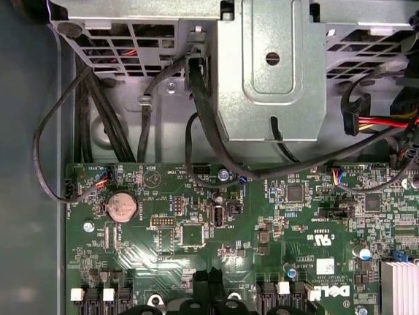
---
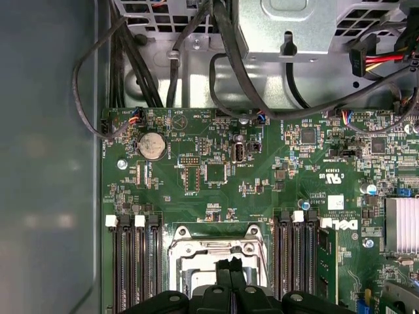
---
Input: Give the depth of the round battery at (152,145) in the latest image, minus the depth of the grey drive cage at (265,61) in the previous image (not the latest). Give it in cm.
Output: 7.1 cm.
